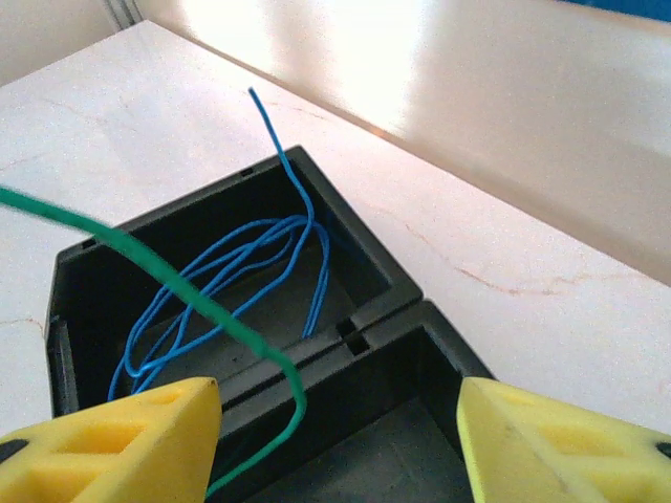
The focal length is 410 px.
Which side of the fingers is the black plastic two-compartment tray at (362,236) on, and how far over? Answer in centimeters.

Right 1.1 cm

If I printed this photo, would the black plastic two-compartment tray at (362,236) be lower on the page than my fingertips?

No

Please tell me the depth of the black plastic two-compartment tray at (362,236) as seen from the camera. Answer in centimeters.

19.0 cm

